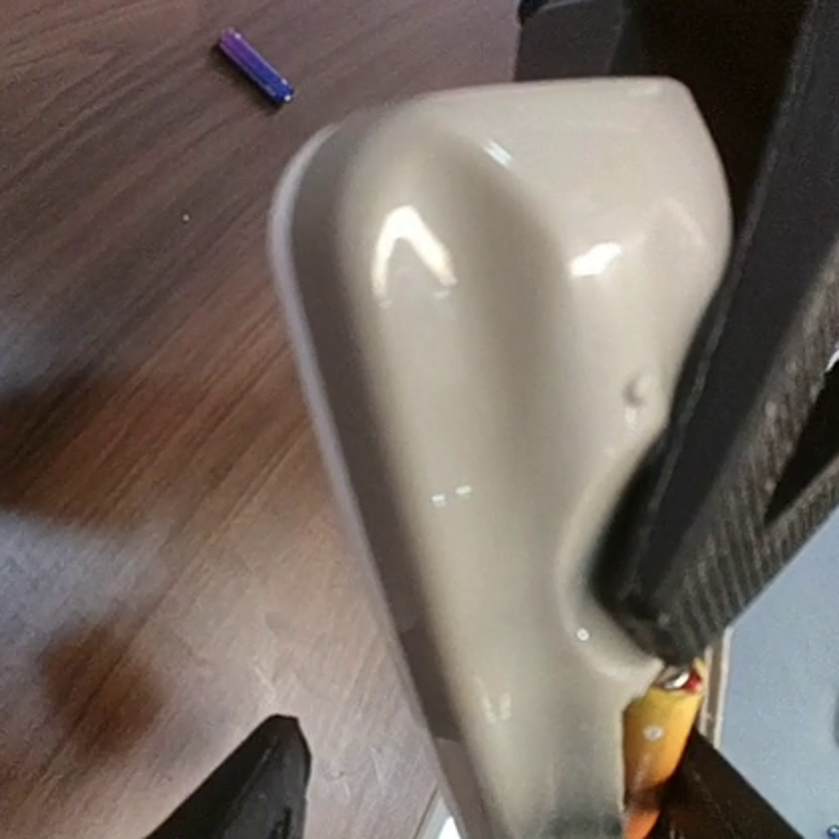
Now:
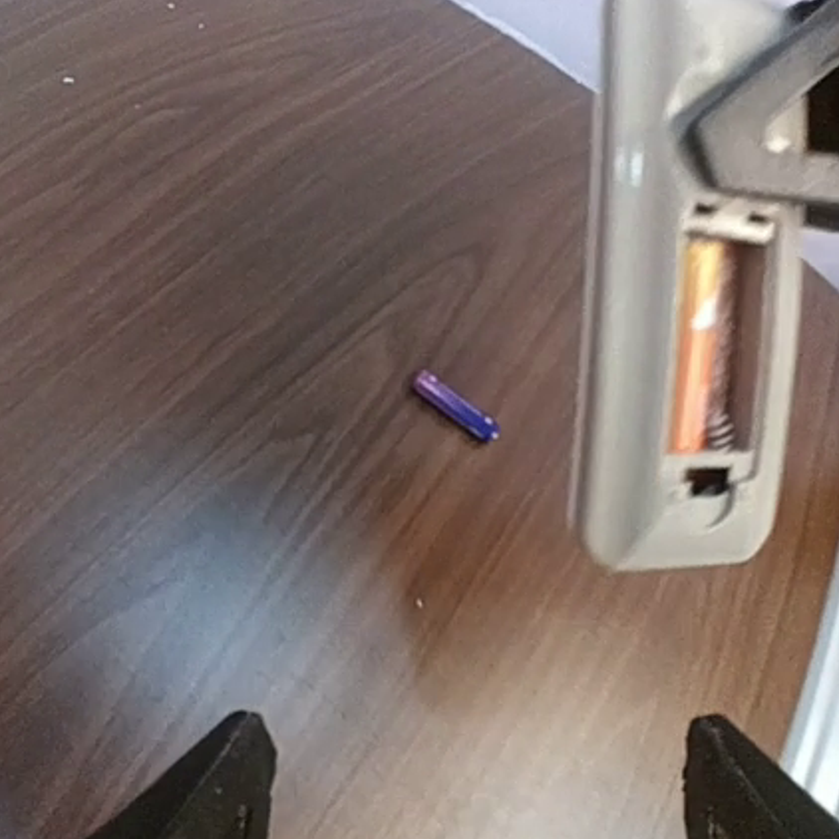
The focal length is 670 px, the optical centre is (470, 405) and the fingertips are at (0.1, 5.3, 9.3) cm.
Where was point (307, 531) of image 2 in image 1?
[83, 130]
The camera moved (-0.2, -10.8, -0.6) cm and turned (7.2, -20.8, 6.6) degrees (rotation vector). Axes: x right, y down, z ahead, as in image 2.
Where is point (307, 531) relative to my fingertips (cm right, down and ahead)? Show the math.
Same point in image 1: (83, 130)
Lens distortion: too large to triangulate
Depth by eye ~ 25.3 cm
Right of the camera ~ -6.4 cm
Down from the camera ~ 4.9 cm
Offset = (right, down, depth) - fingertips = (-6.4, 4.9, 25.3) - (0.1, 5.3, 9.3) = (-6.5, -0.4, 16.0) cm
Would the fingertips close on that exact spot? no
